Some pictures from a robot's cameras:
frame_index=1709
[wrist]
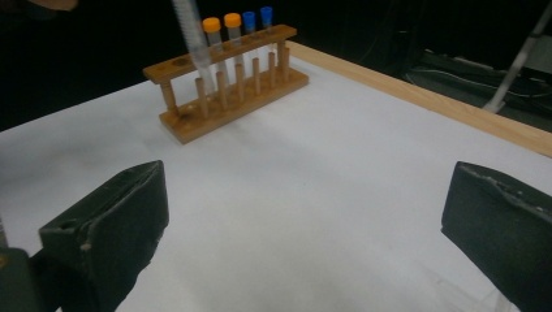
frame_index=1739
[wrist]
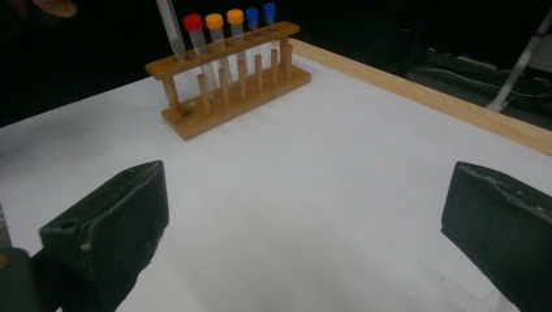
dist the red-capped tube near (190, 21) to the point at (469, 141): 38 cm.
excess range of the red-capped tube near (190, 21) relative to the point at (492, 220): 27 cm.
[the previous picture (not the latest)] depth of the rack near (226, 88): 39 cm.
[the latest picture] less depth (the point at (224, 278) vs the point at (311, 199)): The point at (224, 278).
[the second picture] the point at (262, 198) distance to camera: 30 cm.
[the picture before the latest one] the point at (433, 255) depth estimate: 25 cm.
